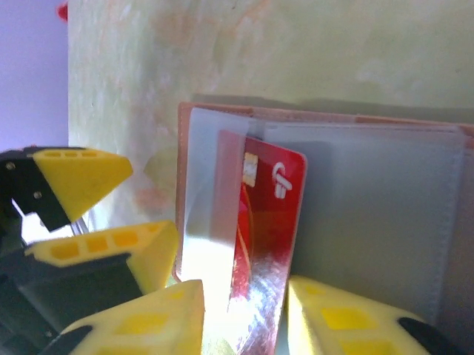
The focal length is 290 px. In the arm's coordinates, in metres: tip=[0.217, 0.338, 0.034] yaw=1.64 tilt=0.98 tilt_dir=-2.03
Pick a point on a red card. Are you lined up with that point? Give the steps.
Red card: pixel (266, 200)
Spot straight below the gripper: (266, 283)
Gap right in the picture: about 0.003 m
Gap up in the picture: about 0.029 m
Picture right, in the arm's axes = (cos(yaw), sin(yaw)) = (cos(1.64), sin(1.64)) = (-0.069, 0.998)
Picture up, in the arm's axes = (-sin(yaw), cos(yaw)) = (-0.998, -0.069)
Move = gap right * picture right + gap up * picture up = 0.003 * (-0.069, 0.998) + 0.029 * (-0.998, -0.069) = (-0.029, 0.001) m
New position = tip + move = (0.217, 0.338) + (-0.029, 0.001) = (0.188, 0.339) m
Distance to move = sqrt((-0.029)^2 + 0.001^2) = 0.029 m
Lined up (within 0.02 m)? 0.029 >= 0.02, so no
